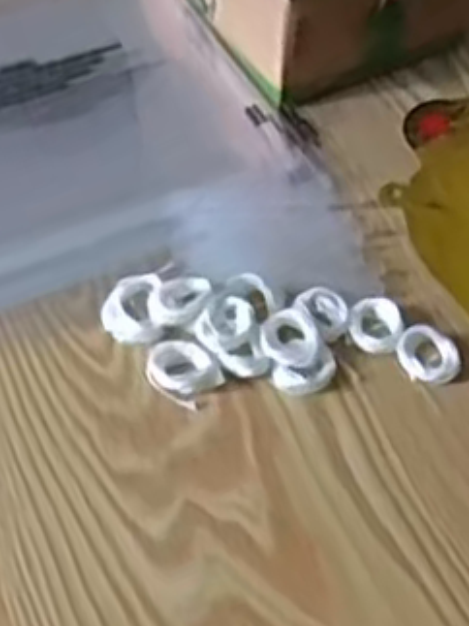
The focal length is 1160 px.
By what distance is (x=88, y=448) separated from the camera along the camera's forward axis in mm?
489

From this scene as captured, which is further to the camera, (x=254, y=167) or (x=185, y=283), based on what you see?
(x=254, y=167)

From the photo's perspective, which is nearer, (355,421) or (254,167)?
(355,421)

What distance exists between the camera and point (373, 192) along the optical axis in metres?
0.593

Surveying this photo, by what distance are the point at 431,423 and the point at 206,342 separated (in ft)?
0.346

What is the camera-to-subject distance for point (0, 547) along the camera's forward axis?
45.7 cm

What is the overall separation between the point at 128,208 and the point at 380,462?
18.7cm

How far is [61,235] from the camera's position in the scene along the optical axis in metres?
0.569

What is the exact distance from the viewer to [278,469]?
1.584 ft

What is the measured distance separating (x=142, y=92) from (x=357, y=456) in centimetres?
25.1

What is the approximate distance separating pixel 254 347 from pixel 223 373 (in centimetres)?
1.9

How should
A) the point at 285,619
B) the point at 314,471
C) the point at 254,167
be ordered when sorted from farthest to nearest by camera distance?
the point at 254,167 → the point at 314,471 → the point at 285,619

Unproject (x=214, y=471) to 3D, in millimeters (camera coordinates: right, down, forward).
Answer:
(-8, 67, 482)

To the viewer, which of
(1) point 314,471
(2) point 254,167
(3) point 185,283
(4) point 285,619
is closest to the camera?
(4) point 285,619

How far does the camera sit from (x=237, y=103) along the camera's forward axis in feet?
2.068

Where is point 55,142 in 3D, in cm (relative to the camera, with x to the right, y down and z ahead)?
(-9.3, -8.8, 60.7)

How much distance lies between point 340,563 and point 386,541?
22 mm

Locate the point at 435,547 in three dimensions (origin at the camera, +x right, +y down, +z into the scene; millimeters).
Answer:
(81, 95, 461)

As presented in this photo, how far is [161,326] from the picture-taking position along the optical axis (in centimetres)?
52.3

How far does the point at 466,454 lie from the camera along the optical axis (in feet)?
1.611

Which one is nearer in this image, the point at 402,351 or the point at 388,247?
the point at 402,351

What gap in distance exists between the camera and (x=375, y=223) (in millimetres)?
579

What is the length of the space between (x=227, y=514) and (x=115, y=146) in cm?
22.5
